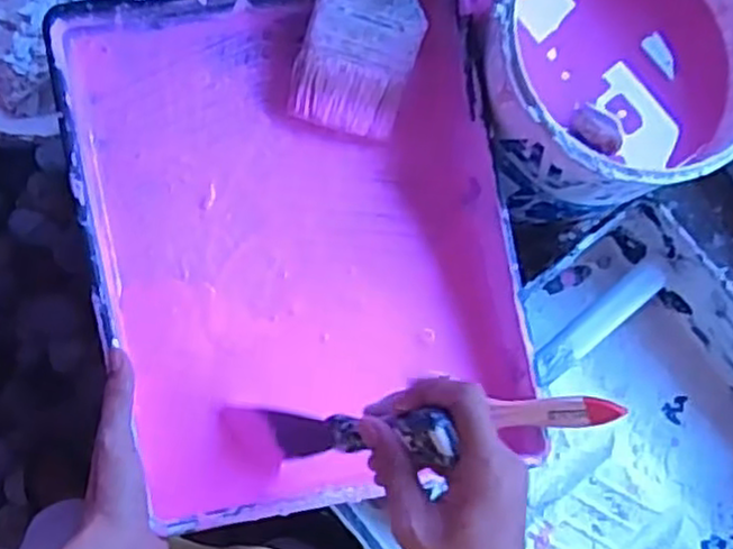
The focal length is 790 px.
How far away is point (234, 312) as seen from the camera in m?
0.544

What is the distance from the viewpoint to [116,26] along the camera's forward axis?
54.0cm

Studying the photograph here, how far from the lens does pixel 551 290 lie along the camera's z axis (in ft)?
2.254

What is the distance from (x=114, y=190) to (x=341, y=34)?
0.601 ft

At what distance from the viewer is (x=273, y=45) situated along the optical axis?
0.559 meters

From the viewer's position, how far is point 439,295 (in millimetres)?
574

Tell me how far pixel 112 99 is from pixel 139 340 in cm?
16.9

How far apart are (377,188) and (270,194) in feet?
0.249

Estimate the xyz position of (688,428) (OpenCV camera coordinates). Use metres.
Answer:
(0.264, 0.133, 0.692)

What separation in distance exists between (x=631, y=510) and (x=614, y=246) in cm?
21.6

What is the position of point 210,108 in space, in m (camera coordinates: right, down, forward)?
(-0.111, -0.113, 0.552)

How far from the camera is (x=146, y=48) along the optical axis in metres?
0.546

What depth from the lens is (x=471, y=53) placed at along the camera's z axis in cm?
55.3

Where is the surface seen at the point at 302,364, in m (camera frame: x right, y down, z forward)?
(-0.047, 0.065, 0.550)

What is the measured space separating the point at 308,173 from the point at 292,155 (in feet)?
0.054

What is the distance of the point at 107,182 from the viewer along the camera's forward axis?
53.3 cm

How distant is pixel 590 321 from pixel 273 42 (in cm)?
32.3

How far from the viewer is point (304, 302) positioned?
55.6cm
